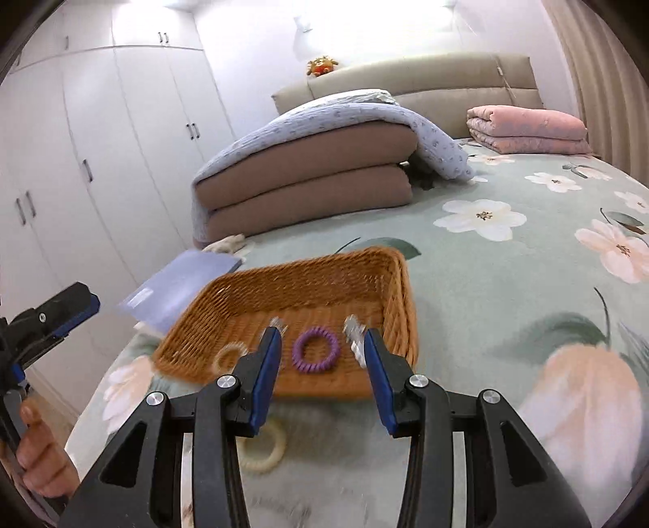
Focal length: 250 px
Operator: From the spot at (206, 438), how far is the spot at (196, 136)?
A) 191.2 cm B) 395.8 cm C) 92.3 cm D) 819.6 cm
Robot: A)
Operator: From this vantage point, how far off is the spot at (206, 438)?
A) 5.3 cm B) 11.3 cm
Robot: A)
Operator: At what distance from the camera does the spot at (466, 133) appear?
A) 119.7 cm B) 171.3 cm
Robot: A)
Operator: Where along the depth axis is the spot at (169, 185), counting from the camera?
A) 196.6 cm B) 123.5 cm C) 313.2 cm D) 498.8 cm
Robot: B)
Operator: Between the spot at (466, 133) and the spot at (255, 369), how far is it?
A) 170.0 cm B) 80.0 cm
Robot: A)
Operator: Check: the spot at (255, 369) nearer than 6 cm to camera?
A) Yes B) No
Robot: B)
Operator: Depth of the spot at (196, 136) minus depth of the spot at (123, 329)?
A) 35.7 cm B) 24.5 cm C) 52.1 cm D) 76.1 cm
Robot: C)
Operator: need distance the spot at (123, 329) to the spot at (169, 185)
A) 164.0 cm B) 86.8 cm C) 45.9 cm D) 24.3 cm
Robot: B)
